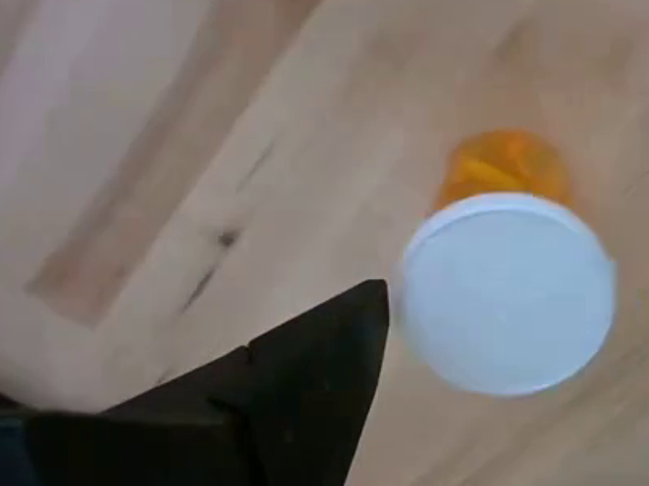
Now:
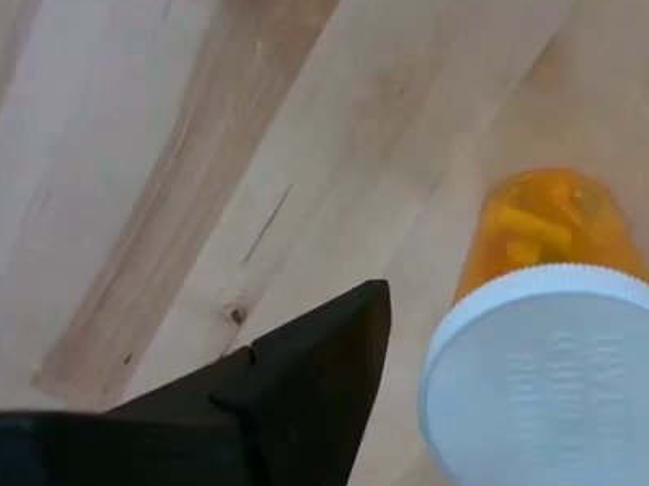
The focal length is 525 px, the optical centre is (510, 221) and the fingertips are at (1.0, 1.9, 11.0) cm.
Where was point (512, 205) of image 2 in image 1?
[476, 158]
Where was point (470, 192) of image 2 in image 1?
[442, 143]
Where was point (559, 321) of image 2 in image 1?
[507, 232]
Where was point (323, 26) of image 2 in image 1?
out of view
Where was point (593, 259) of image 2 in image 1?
[536, 192]
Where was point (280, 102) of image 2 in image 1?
[282, 52]
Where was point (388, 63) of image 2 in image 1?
[377, 29]
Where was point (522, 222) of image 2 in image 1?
[483, 171]
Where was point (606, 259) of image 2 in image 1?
[545, 193]
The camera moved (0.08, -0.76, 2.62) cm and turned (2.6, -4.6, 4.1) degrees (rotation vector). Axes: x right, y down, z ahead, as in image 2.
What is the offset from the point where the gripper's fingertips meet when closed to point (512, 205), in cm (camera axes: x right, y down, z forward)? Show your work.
Same point in image 1: (476, 158)
Lens distortion: small
Corrected for the turn = (476, 158) rotated by (-2.6, 4.6, -4.1) degrees = (515, 183)
Disparity in y = 183 - 205 = -22 px
Pixels from centre = 183 - 221 = -38 px
Depth = (focal length * move down - pixels from centre * move ahead) / disparity = (525 * (-0.76) - (-38) * 2.62) / (-22) = (-399 - (-99.56)) / (-22) = -299.44 / (-22) = 13.6 cm
Right of the camera = (x - centre x) * depth / focal length = (512 - 510) * 13.6 / 525 = 0.1 cm
Down from the camera = (y - centre y) * depth / focal length = (205 - 221) * 13.6 / 525 = -0.4 cm
Offset = (right, down, depth) - fingertips = (0.1, -0.4, 13.6) - (1.0, 1.9, 11.0) = (-0.9, -2.3, 2.6) cm
Between the fingers? no
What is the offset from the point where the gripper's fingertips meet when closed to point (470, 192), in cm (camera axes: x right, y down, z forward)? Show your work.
Same point in image 1: (442, 143)
Lens distortion: small
Corrected for the turn = (442, 143) rotated by (-2.6, 4.6, -4.1) degrees = (480, 171)
Disparity in y = 171 - 192 = -21 px
Pixels from centre = 171 - 221 = -50 px
Depth = (focal length * move down - pixels from centre * move ahead) / disparity = (525 * (-0.76) - (-50) * 2.62) / (-21) = (-399 - (-131)) / (-21) = -268 / (-21) = 12.8 cm
Right of the camera = (x - centre x) * depth / focal length = (470 - 510) * 12.8 / 525 = -1.0 cm
Down from the camera = (y - centre y) * depth / focal length = (192 - 221) * 12.8 / 525 = -0.7 cm
Offset = (right, down, depth) - fingertips = (-1.0, -0.7, 12.8) - (1.0, 1.9, 11.0) = (-2.0, -2.6, 1.8) cm
Between the fingers? no
